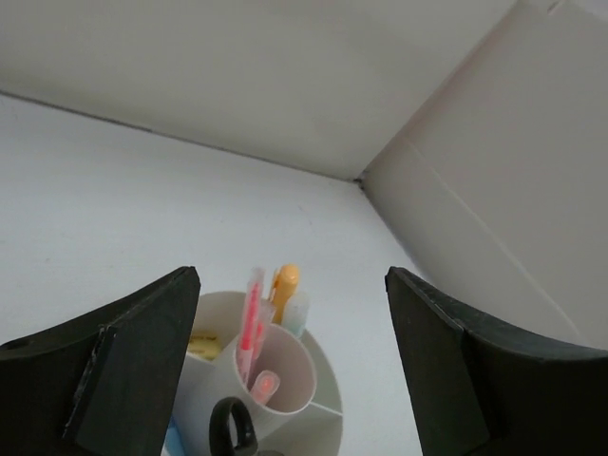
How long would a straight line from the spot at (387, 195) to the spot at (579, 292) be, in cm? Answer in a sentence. The spot at (579, 292) lies at a distance from the spot at (387, 195) of about 43.2 cm.
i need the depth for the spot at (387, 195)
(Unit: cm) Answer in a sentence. Along the camera's viewing axis, the spot at (387, 195) is 90.5 cm out.
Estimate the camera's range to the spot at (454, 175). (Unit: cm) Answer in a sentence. As far as I can tell, the spot at (454, 175) is 79.4 cm from the camera.
